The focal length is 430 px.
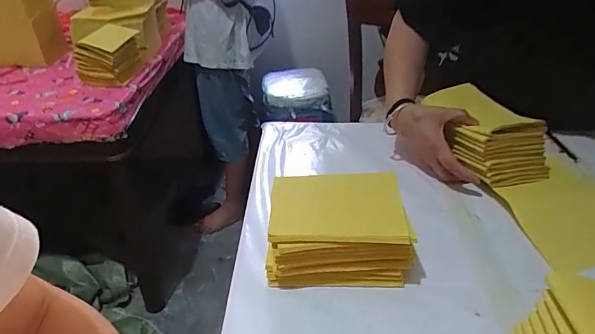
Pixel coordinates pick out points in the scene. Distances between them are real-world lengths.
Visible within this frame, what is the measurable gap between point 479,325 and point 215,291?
1302 mm

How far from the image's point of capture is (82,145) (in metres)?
1.175

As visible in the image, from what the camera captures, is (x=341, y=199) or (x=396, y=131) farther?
(x=396, y=131)

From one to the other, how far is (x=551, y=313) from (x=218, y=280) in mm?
1402

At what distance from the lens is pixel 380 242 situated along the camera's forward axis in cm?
49.3

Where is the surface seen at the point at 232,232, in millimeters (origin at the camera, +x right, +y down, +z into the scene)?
(-287, 287, 1908)

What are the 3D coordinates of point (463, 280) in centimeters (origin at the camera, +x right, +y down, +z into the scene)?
(20.1, 13.7, 52.4)

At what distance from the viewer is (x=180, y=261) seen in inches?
72.19

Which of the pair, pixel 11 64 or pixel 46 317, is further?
pixel 11 64

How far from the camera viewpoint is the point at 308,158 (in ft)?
2.596

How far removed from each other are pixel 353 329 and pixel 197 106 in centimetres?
144.9

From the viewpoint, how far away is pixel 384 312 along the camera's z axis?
19.69 inches

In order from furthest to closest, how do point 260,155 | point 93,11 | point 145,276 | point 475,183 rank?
point 145,276
point 93,11
point 260,155
point 475,183

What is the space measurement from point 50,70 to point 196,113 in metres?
0.577

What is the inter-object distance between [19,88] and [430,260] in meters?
1.261

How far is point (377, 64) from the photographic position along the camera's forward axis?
5.089ft

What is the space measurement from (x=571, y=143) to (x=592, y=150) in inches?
1.31

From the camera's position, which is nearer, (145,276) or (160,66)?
(160,66)

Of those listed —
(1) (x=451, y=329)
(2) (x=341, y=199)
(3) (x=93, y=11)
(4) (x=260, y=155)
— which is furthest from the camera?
(3) (x=93, y=11)

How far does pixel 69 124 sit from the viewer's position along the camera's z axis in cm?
113.7

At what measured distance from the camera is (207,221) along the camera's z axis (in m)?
2.031

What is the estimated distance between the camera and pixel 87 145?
3.840ft

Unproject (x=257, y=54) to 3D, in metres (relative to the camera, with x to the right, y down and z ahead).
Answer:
(-0.162, -0.458, 1.764)
